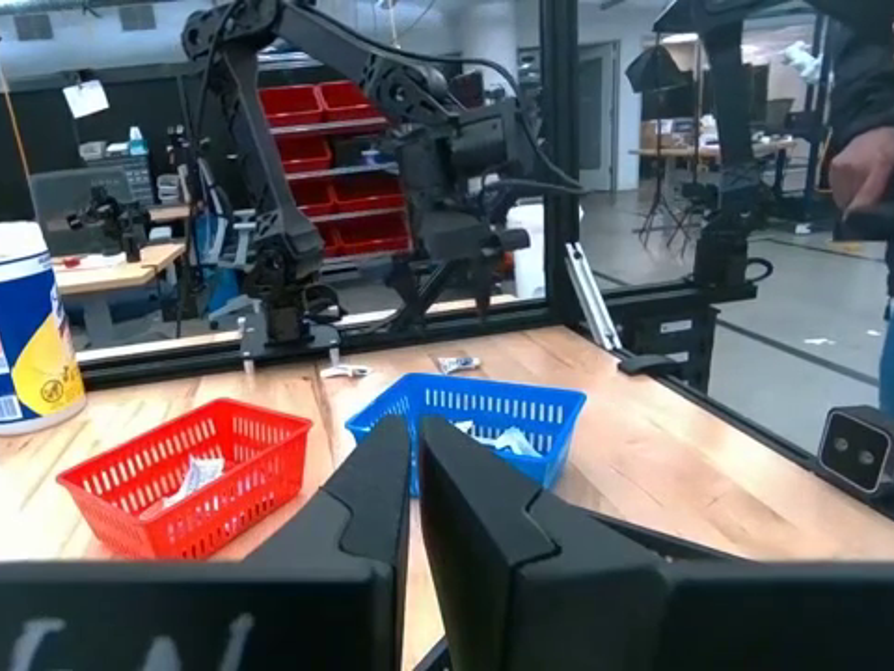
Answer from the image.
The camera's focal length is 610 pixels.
Question: How much should the hand move up or down, in its own frame, to line up with the red basket at (121, 483)? Give it in millimetres.
Answer: 193 millimetres down

Question: How far left/right must the TCP travel to sit in line with the red basket at (121, 483)? Give it in millimetres.
Answer: 186 millimetres to the left

Question: Quick one: lateral offset from the jaws to the blue basket at (501, 407)? Give it in millimetres.
Answer: 102 millimetres to the right

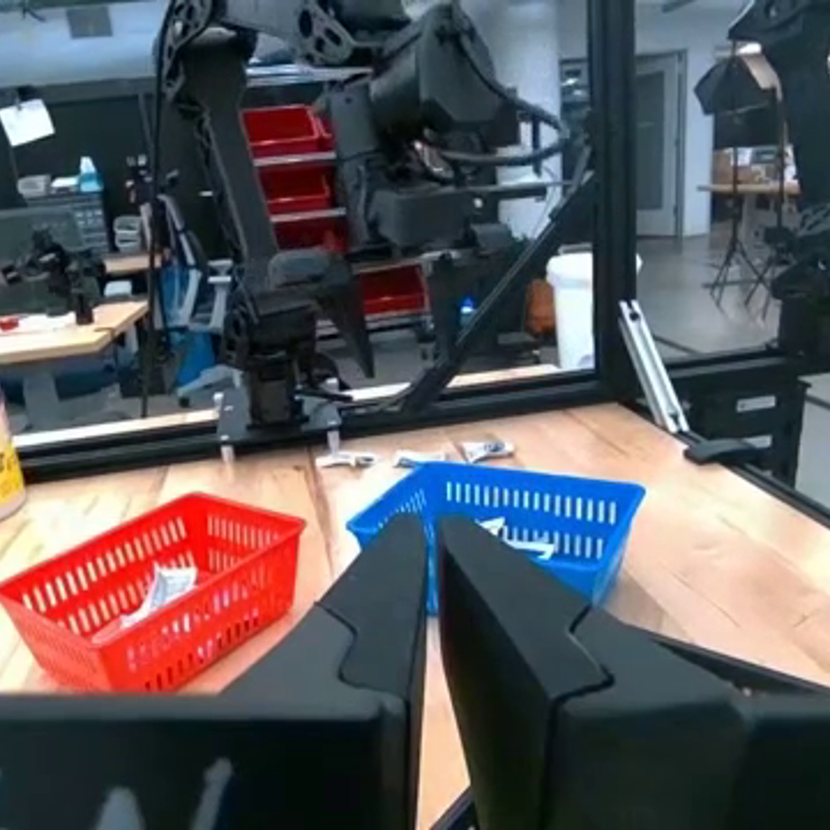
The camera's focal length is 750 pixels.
Question: How much should the hand move up or down, in its own frame, to line up with the red basket at (65, 598)? Give it in millimetres.
Answer: 191 millimetres down

Question: How far left/right must the TCP travel to sit in line with the red basket at (65, 598)? Give it in millimetres.
Answer: 188 millimetres to the left

Question: Quick one: lateral offset from the jaws to the blue basket at (568, 510)? Give it in millimetres.
Answer: 118 millimetres to the right

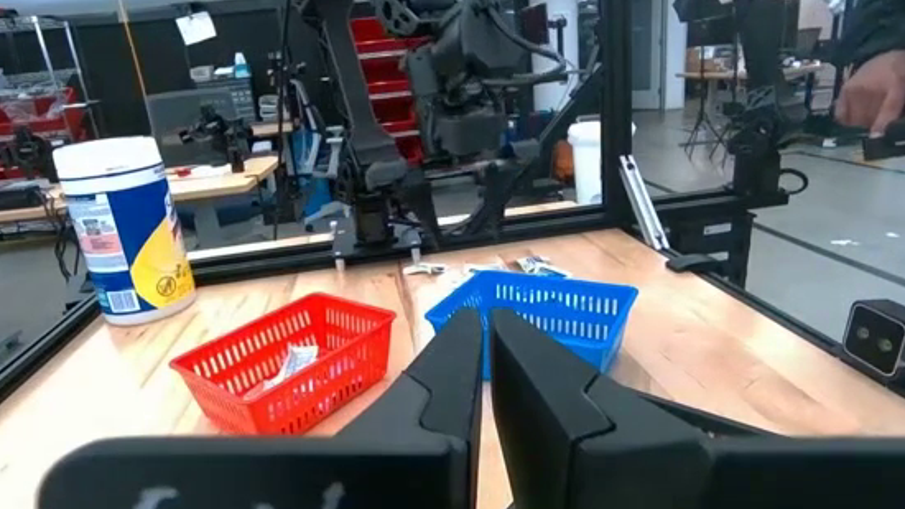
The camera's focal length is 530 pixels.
Question: How much should the hand move up or down, in its own frame, to line up with the red basket at (231, 363)? Give it in millimetres.
Answer: 195 millimetres down

Question: How far left/right must the TCP travel to sit in line with the red basket at (231, 363)? Give it in millimetres.
Answer: 188 millimetres to the left

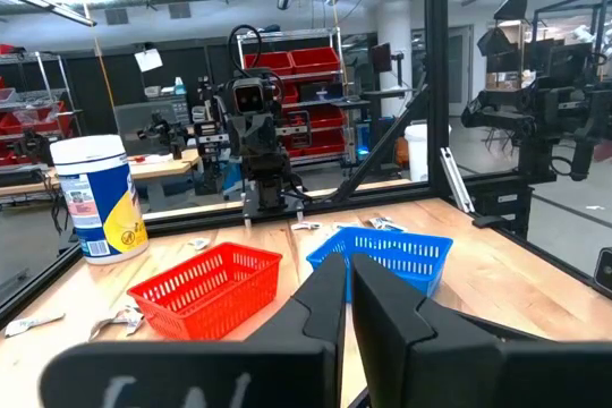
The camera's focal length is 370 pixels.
Question: How much should the hand move up or down, in its own frame, to line up with the red basket at (195, 285)? Give it in millimetres.
Answer: 202 millimetres down

Question: How far left/right must the TCP travel to sit in line with the red basket at (195, 285)? Give it in millimetres.
Answer: 168 millimetres to the left

